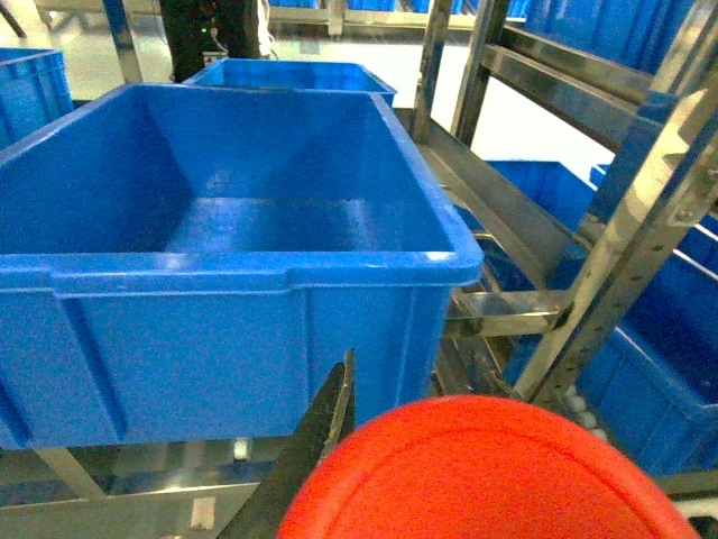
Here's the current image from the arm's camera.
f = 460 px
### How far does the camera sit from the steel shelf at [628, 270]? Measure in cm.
52.7

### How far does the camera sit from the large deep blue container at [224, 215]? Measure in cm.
66.2

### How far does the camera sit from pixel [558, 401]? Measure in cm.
70.2

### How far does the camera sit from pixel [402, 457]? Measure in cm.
6.9

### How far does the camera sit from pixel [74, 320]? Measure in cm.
24.6

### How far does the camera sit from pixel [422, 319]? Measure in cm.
28.0

